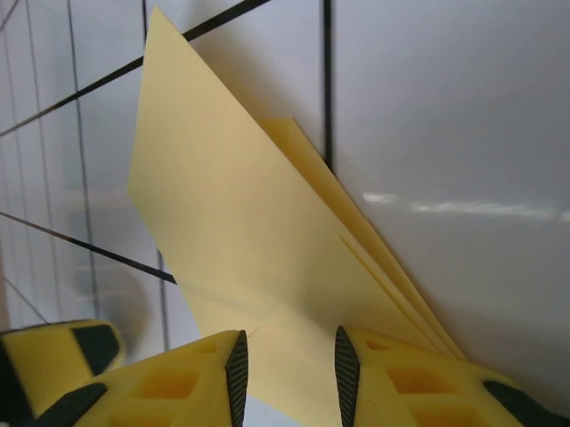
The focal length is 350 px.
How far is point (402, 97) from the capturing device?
79mm

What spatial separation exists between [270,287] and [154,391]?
47 millimetres

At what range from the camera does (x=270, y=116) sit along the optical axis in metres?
0.11

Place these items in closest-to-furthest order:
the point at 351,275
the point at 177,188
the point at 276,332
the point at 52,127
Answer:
the point at 351,275, the point at 276,332, the point at 177,188, the point at 52,127

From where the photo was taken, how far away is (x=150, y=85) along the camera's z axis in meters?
0.13

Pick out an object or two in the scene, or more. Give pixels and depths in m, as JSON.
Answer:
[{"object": "paper", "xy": [232, 231], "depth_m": 0.119}]

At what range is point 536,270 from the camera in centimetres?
6.5

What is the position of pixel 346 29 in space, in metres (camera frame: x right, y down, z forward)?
(0.015, -0.046, 0.086)

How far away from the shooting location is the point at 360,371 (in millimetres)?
70

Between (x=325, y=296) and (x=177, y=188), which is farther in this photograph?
(x=177, y=188)

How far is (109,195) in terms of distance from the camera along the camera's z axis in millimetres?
204

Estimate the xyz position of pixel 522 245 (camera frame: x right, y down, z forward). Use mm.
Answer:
(45, 5, 66)

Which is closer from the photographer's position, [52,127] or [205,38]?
[205,38]

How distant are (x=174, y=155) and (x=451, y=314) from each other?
0.11m

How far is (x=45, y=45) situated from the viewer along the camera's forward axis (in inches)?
10.26

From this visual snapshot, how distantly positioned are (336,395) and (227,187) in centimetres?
7.1

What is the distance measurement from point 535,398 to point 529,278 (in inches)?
0.92

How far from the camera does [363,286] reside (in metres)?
0.09
